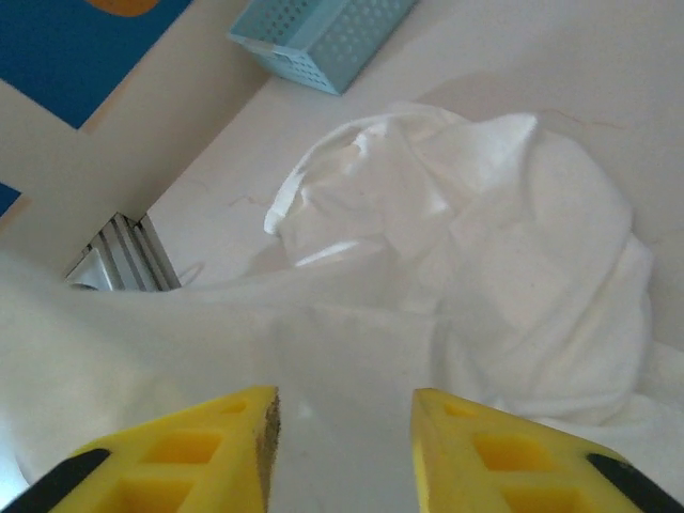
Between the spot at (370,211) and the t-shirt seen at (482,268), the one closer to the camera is the t-shirt seen at (482,268).
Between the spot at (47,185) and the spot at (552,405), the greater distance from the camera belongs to the spot at (47,185).
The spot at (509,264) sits 12.6 in from the camera.
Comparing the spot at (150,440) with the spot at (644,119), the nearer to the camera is the spot at (150,440).
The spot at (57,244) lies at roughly 26.5 in from the camera.
